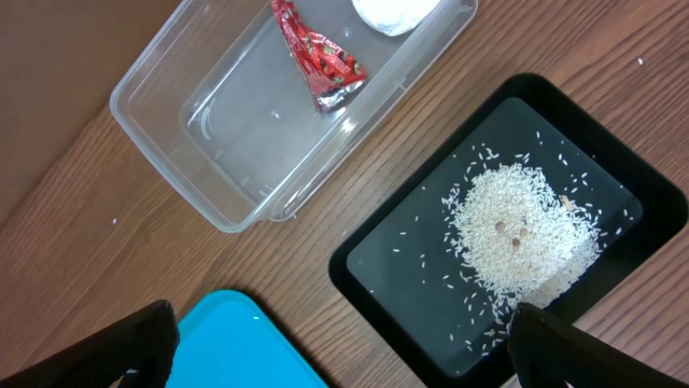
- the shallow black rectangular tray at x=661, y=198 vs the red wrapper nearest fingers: the red wrapper
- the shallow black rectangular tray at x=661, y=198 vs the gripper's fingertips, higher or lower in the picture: higher
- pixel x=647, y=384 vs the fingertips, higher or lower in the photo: lower
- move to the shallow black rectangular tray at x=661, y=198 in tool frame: 28.9 cm to the right / 6.4 cm down / 21.4 cm forward
